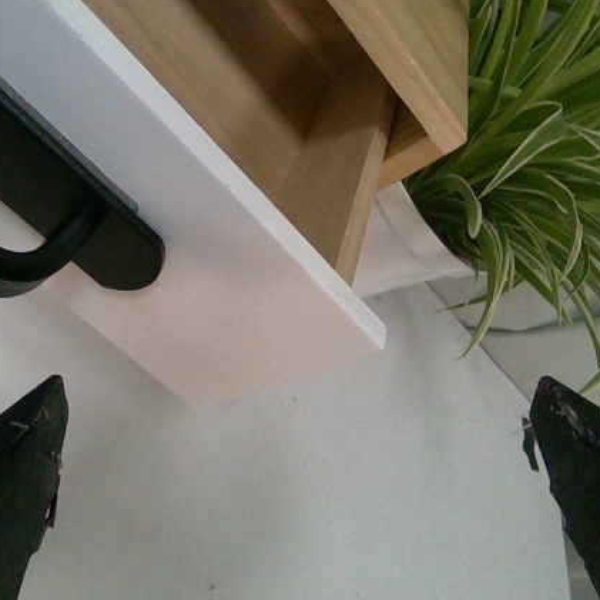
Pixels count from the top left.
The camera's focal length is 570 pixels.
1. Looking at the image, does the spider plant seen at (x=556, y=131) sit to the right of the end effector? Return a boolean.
True
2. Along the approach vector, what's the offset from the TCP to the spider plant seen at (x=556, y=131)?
19.4 centimetres.
